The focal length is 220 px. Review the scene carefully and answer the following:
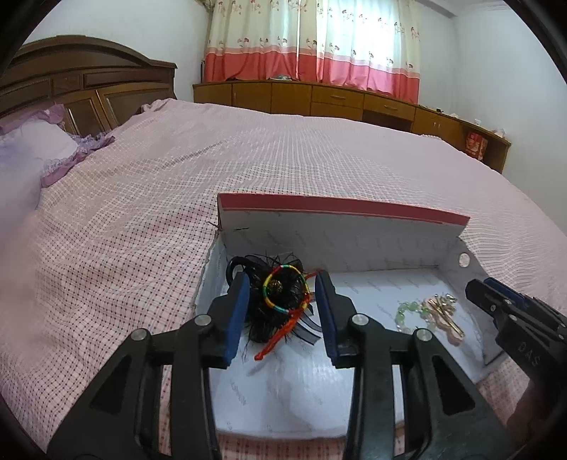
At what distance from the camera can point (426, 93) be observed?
1.742 meters

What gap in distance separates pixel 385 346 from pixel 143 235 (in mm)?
249

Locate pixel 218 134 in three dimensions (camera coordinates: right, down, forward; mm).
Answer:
(-185, -275, 590)

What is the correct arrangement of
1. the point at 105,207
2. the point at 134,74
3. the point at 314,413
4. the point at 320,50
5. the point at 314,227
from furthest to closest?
the point at 320,50, the point at 134,74, the point at 105,207, the point at 314,227, the point at 314,413

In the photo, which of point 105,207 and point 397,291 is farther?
point 105,207

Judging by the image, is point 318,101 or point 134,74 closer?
point 134,74

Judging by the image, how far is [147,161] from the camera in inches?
16.16

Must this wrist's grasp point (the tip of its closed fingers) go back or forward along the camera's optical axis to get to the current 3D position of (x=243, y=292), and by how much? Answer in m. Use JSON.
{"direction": "back", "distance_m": 0.028}

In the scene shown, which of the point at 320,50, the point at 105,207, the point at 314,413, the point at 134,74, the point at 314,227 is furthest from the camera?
the point at 320,50

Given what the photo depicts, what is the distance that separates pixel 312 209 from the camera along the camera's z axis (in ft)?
0.560

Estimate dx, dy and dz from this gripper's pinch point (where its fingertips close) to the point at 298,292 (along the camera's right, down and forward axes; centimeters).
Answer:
(1.3, 1.2, 2.2)

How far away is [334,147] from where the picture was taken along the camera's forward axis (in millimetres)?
579

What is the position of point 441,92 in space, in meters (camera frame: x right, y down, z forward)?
(1.942, -1.636, 1.699)

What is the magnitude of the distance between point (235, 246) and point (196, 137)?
0.504m

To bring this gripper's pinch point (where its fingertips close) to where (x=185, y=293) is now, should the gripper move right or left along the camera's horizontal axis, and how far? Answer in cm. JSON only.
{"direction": "left", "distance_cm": 8.2}

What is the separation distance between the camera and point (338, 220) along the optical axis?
177 mm

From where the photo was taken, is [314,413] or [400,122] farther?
[400,122]

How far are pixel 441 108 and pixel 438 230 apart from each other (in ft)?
9.262

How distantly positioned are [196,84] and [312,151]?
6.807 feet

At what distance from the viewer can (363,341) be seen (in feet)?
0.216

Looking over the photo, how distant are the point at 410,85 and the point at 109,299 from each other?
107.68 inches

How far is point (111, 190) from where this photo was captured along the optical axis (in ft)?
0.979

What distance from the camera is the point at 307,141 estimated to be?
0.602 metres

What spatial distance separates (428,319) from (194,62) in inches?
98.82

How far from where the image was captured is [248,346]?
14.1 cm

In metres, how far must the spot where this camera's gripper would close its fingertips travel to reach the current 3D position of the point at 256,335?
0.049

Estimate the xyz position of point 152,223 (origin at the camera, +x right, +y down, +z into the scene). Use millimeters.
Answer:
(-153, -4, 229)
